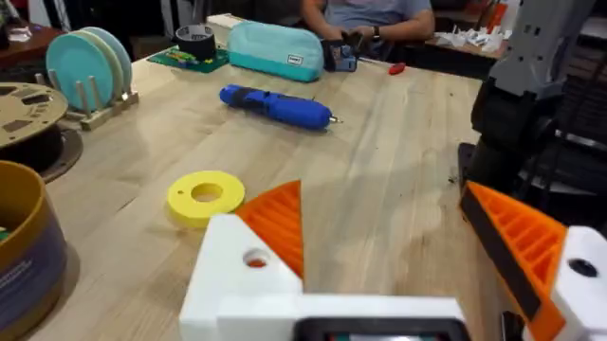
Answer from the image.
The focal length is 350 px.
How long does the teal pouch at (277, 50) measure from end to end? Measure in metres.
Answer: 0.223 m
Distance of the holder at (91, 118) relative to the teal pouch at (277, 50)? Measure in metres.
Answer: 0.402 m
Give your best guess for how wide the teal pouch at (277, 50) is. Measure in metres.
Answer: 0.102 m
